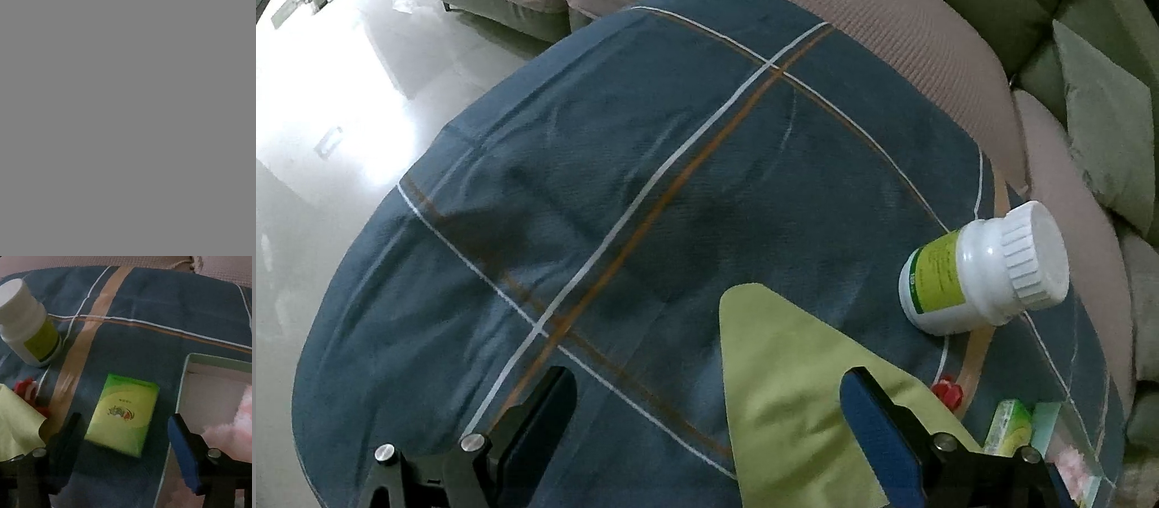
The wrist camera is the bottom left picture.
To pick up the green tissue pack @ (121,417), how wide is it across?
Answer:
5 centimetres
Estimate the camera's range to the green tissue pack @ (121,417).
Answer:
15 centimetres
